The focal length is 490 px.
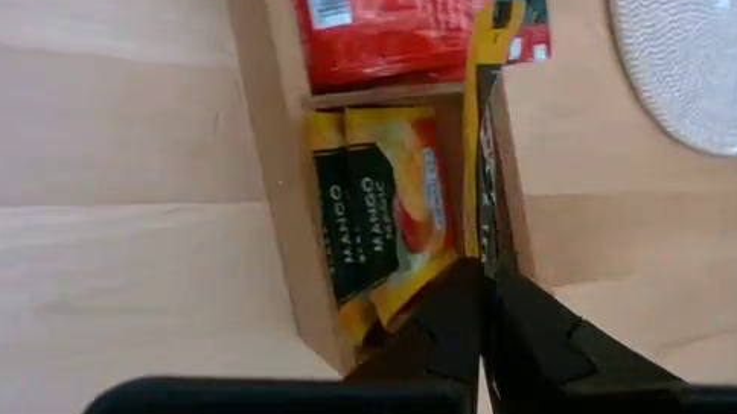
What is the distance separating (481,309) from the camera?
0.084 m

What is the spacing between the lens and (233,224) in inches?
7.13

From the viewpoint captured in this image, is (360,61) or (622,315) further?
(622,315)

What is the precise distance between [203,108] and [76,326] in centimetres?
7.9

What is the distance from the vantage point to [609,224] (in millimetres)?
261

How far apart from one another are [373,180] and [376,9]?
5.2 centimetres

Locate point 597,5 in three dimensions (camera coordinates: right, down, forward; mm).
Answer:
(125, -110, 254)

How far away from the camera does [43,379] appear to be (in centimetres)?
15.9

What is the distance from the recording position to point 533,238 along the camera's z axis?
23.9cm

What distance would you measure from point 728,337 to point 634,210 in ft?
0.431

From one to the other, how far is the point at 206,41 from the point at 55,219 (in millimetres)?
74

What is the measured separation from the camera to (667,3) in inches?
10.60

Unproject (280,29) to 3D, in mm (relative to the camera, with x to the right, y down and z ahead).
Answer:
(-24, -50, 139)

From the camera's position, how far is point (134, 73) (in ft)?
0.547

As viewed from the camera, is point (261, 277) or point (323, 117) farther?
point (261, 277)

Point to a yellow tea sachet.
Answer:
(480, 142)

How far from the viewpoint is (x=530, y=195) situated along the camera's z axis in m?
0.237

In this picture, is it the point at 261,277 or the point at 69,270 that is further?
the point at 261,277
